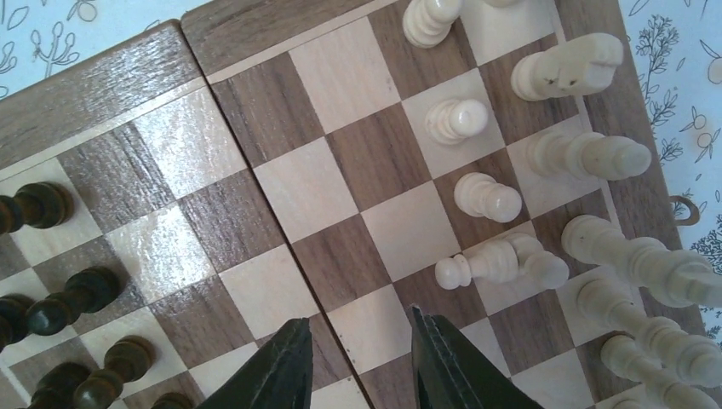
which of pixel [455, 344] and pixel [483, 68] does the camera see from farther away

Pixel [483, 68].

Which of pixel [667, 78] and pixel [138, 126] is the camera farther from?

Pixel [667, 78].

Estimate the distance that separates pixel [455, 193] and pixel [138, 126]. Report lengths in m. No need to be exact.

0.11 m.

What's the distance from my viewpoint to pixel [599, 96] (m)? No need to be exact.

0.13 m.

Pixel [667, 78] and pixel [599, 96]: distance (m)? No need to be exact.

0.05 m.

